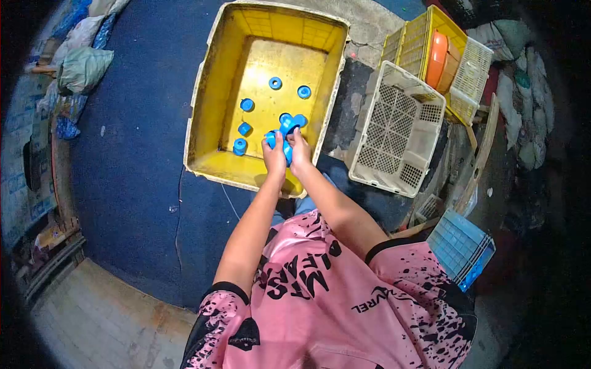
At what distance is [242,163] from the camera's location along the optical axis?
763 mm

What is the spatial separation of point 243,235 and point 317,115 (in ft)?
2.008

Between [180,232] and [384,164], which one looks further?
[180,232]

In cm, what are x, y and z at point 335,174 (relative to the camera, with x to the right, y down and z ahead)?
(33.8, -8.2, 135.7)

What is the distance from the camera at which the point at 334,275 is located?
280mm

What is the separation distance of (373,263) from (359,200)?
1236 mm

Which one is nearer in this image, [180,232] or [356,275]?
[356,275]

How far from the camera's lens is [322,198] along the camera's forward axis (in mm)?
450

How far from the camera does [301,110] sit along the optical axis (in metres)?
0.780

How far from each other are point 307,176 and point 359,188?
1.008 meters

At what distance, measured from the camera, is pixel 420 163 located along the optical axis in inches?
27.18

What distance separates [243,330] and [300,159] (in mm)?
416

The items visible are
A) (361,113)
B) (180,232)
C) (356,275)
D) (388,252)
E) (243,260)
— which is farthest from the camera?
(180,232)

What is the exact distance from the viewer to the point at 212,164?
2.145 ft

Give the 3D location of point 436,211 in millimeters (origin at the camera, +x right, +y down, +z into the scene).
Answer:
(1362, 236, 1338)

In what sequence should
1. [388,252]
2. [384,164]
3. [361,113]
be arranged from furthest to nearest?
[384,164]
[361,113]
[388,252]

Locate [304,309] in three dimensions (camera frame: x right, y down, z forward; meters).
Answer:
(0.020, 0.165, 0.211)

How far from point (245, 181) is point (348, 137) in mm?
471

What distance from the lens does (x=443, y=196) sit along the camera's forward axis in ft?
4.976

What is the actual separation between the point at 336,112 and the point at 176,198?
1355 mm

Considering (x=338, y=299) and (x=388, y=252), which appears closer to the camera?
(x=338, y=299)

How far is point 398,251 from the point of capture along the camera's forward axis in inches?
10.98

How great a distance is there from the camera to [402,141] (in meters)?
0.771
